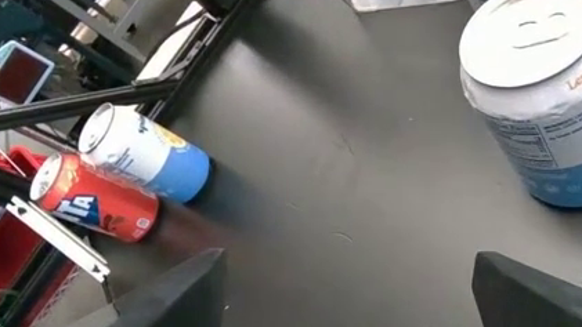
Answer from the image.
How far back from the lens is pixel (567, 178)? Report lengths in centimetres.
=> 21.8 centimetres
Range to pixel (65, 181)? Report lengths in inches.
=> 18.2 inches
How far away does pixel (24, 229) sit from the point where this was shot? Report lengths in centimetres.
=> 153.4 centimetres
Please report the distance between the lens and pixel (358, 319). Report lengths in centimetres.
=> 30.9 centimetres
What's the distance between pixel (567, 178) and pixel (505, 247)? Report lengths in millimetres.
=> 67 millimetres
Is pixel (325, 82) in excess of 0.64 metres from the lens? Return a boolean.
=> False
